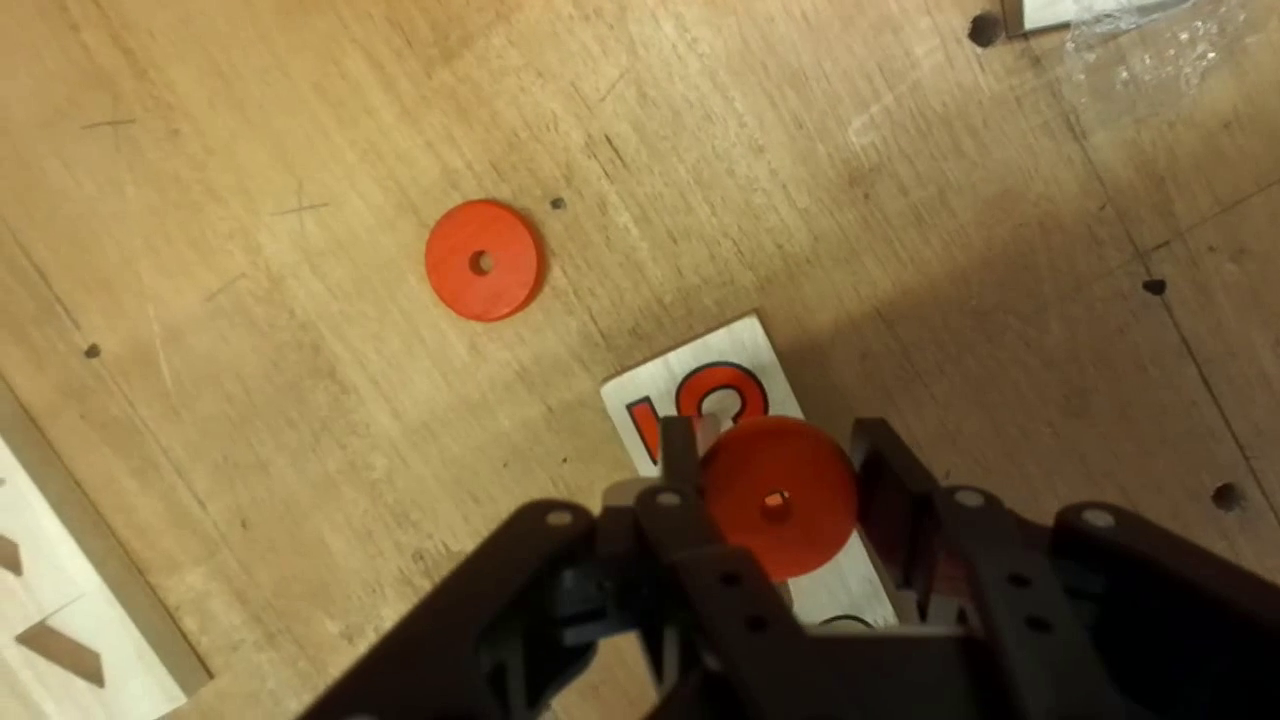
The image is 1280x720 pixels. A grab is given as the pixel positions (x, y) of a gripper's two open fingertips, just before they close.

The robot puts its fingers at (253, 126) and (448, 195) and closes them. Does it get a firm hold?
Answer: No

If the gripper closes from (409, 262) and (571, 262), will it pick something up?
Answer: Yes

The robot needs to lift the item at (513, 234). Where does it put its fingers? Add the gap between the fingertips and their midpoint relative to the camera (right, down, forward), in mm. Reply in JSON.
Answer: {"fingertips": [[476, 165], [501, 353]], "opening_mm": 59, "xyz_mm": [-48, -32, 231]}

